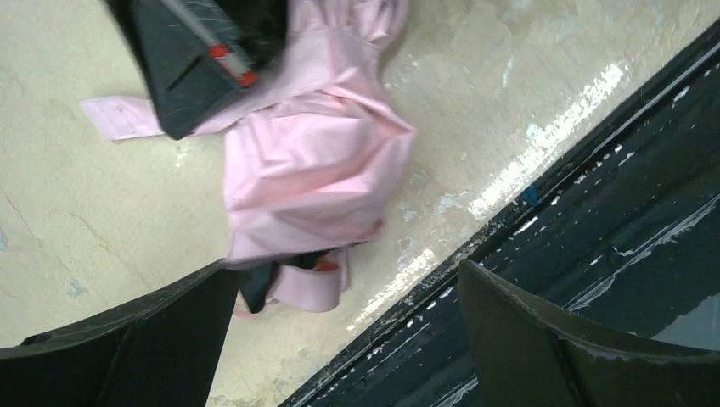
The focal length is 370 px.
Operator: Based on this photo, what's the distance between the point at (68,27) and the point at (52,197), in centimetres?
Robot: 12.4
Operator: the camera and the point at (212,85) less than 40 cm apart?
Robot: yes
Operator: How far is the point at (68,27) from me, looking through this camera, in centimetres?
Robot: 24.7
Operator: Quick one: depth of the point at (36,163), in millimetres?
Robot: 271
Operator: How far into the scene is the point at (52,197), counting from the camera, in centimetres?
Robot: 27.5
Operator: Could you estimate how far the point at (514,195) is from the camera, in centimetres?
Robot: 23.7
